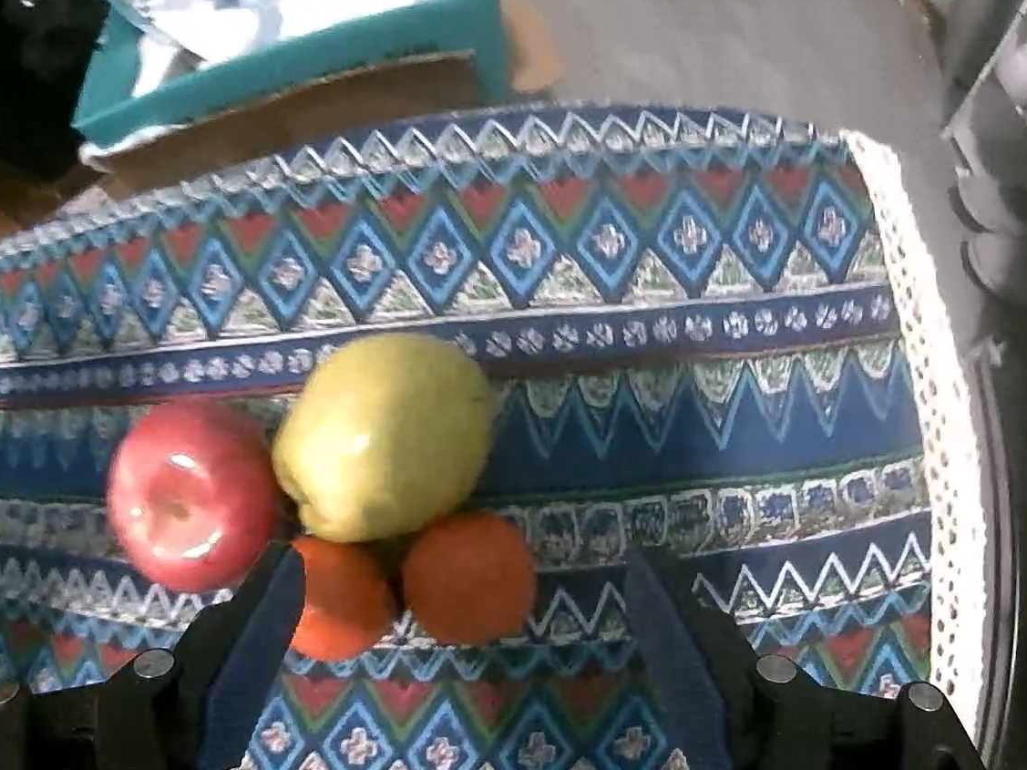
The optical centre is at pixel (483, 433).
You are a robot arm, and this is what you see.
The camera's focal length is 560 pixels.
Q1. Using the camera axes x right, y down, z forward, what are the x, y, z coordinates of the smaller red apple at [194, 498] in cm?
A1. (-9.0, 2.9, 17.4)

